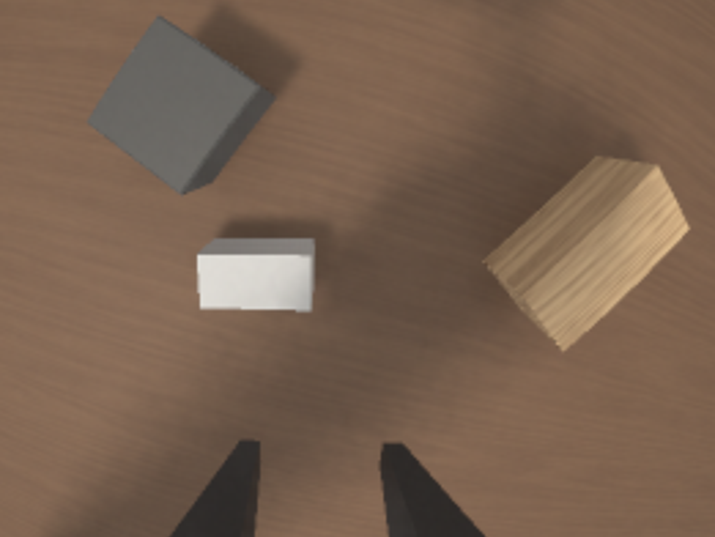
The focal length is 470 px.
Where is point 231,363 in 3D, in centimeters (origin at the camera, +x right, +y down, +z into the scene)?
(-6.6, 5.0, 23.7)

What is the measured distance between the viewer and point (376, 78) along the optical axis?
202 millimetres

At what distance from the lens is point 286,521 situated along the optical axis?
0.271 metres

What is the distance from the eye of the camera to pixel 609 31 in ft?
0.652

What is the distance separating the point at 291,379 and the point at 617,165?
19.6cm

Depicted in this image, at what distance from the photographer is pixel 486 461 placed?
0.868 ft

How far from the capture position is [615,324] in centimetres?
24.4

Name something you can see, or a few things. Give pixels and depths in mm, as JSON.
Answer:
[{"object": "block", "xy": [256, 272], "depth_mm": 191}]

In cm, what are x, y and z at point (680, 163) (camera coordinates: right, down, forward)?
(18.5, -6.1, 21.9)

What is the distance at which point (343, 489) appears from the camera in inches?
10.42

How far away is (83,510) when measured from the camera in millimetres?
266

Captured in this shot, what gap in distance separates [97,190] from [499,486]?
294mm

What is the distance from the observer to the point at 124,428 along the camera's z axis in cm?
24.6
